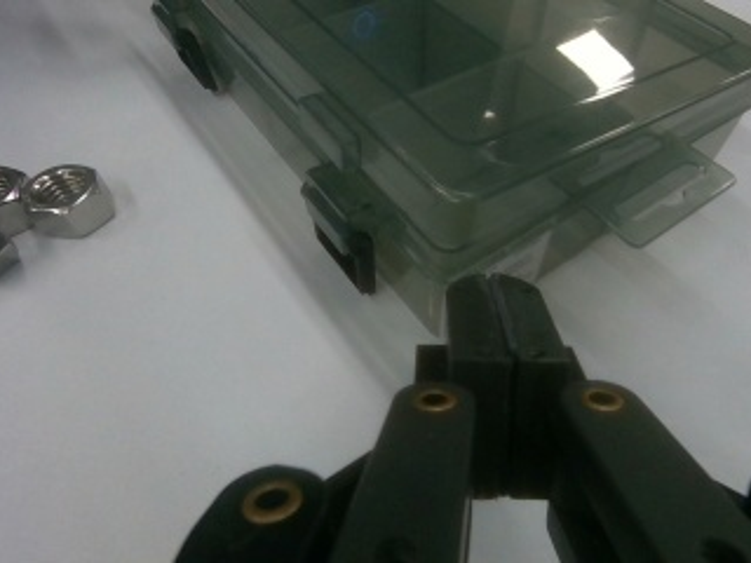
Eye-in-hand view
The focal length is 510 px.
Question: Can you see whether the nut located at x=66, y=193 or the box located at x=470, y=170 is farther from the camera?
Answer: The nut.

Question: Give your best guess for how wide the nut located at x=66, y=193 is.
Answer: About 2.3 cm.

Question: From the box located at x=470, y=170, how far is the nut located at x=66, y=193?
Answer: About 13.0 cm.

